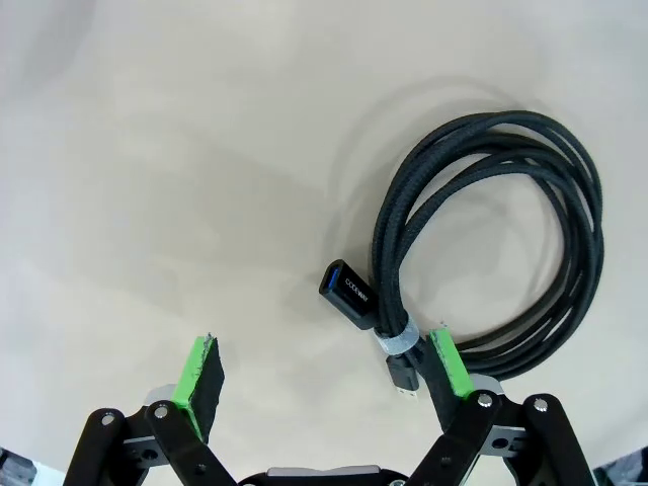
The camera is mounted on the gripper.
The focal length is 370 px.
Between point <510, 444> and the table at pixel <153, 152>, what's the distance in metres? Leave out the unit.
0.171
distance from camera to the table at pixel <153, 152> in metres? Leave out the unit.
0.141
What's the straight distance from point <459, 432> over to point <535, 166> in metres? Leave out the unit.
0.118
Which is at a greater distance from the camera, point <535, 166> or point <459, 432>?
point <535, 166>
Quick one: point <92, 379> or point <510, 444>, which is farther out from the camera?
point <92, 379>
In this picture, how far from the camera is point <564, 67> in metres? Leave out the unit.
0.135
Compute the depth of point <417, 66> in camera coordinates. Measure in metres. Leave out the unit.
0.135
